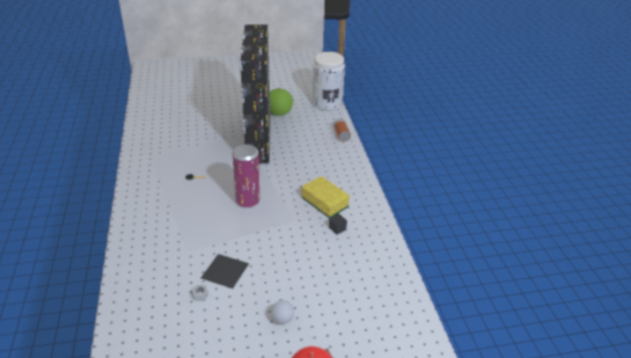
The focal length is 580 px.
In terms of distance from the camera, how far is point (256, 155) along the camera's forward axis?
1.169m

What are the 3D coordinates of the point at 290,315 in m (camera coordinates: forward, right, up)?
(0.986, -0.043, -0.230)

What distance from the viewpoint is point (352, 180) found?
1.325 metres

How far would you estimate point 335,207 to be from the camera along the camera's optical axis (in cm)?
121.3

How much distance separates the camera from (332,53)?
5.005 ft

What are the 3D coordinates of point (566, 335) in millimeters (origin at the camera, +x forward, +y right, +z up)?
(1753, 756, -470)

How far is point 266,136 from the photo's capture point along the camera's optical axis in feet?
4.314

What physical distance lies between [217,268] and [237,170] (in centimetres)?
20.3

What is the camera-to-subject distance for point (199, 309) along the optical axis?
102.5cm

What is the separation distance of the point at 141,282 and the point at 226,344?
0.711 feet

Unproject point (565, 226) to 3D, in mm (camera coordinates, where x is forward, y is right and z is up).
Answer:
(2134, 925, -175)

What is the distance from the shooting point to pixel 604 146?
255.7 centimetres

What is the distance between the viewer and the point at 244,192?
1209mm

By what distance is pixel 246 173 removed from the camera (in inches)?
46.33
